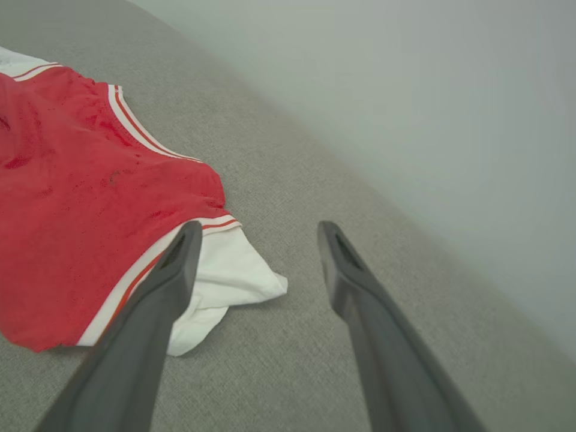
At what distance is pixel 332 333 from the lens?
250mm

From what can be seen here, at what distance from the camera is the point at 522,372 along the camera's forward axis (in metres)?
0.309

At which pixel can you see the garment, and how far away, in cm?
[54,204], 18.4 cm

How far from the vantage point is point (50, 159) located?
0.200m

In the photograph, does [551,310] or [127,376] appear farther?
[551,310]

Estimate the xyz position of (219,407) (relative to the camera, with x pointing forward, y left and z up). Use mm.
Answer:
(192, 46, -128)

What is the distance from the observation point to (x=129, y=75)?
36.0cm

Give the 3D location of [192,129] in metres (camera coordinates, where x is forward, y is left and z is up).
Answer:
(0.338, 0.113, 0.103)

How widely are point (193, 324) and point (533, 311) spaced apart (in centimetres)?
56.0

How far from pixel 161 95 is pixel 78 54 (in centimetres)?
13.1

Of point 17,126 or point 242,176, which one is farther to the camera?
point 242,176

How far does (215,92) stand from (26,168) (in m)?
0.274

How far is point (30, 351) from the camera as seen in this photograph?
17.2 cm

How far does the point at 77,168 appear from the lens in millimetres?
202

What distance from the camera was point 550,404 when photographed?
29.9 centimetres

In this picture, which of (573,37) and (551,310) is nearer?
(573,37)

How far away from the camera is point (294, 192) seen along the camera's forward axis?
33.7 cm

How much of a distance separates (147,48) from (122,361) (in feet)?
1.631
